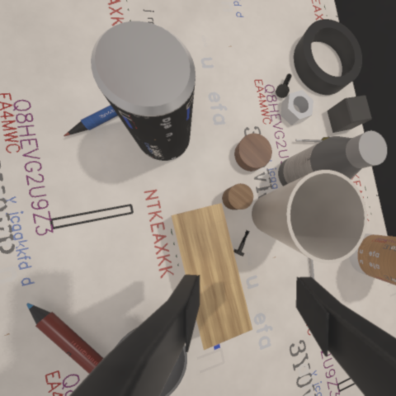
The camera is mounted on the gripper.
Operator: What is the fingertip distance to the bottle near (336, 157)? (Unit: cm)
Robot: 14.6 cm
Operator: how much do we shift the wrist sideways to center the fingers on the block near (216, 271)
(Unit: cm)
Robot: 2.6 cm to the left
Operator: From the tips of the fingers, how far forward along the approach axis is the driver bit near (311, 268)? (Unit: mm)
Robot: 146 mm
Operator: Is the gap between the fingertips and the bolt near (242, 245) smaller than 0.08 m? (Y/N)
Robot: N
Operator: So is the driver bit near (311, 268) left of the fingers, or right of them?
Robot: Right
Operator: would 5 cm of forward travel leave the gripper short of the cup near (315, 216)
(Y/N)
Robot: Y
